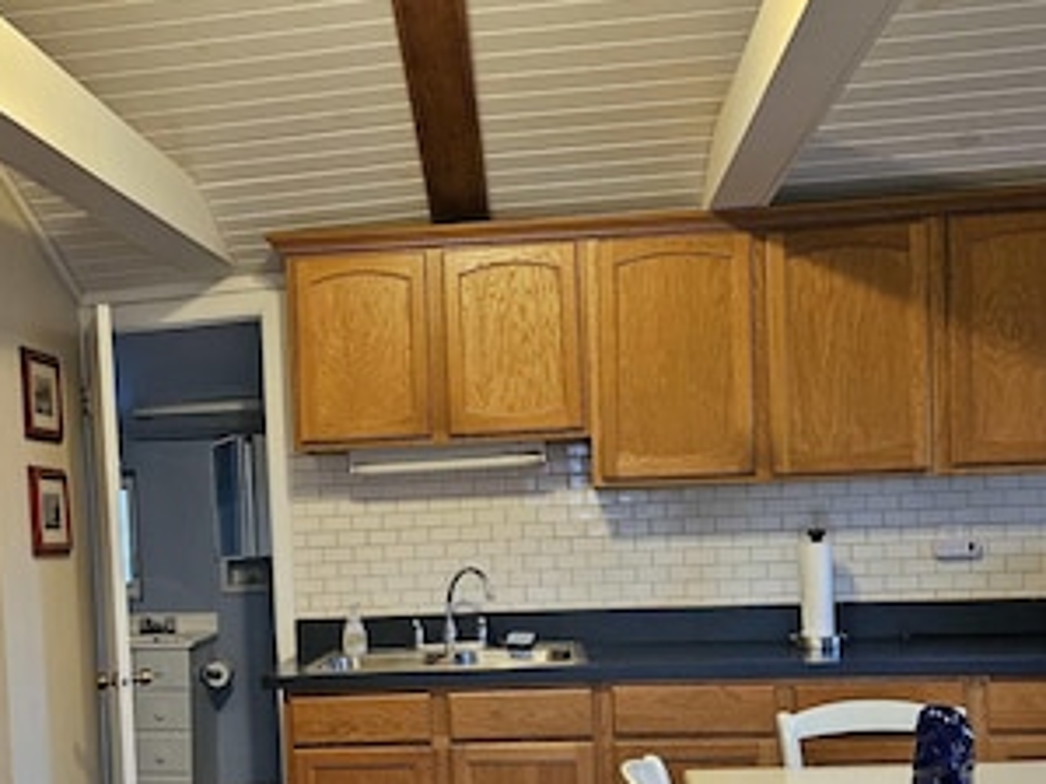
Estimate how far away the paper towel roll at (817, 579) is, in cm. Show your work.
Edge pixels: (813, 527), (818, 644)
True size ≈ 35.8 cm
Apparent size = sqrt((818 - 813)^2 + (644 - 527)^2) = 117 px
Focal length ≈ 1340 px
Distance = focal length * true size / apparent size = 1340 * 35.8 / 117 = 410.0 cm
